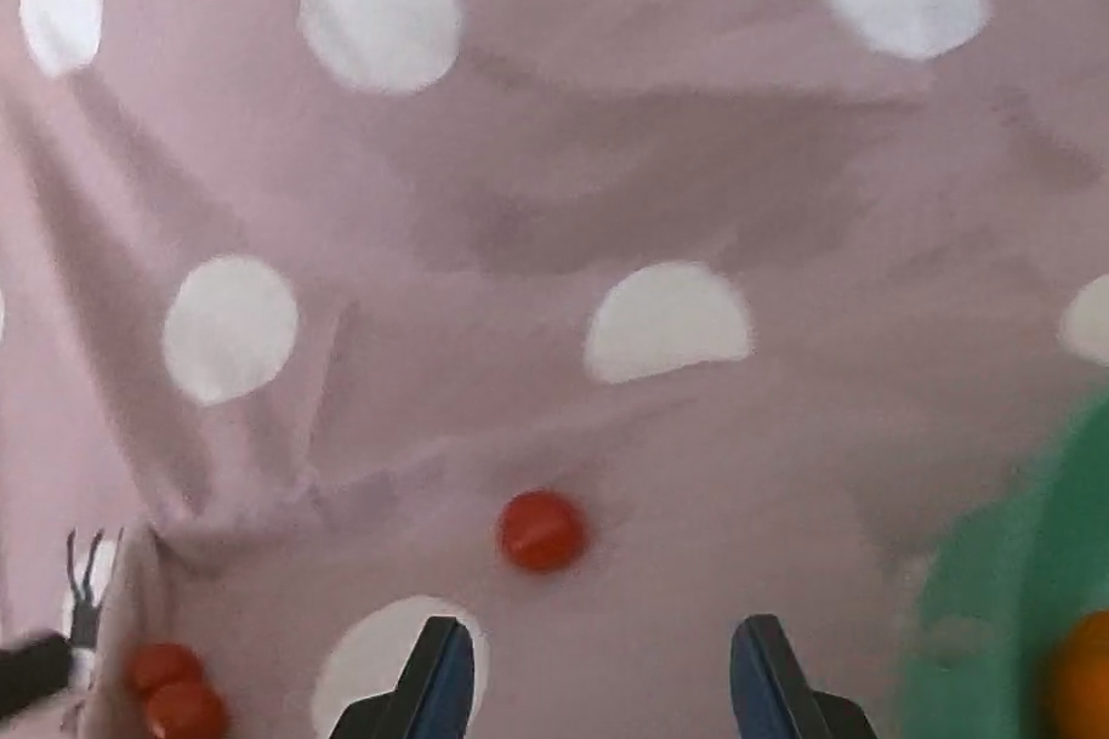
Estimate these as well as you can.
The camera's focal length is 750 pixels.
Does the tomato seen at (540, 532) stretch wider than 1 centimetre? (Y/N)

Y.

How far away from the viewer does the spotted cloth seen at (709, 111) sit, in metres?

~0.261 metres.

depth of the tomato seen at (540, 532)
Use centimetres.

~24.9 centimetres.

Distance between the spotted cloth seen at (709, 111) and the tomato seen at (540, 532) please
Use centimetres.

~16.6 centimetres.

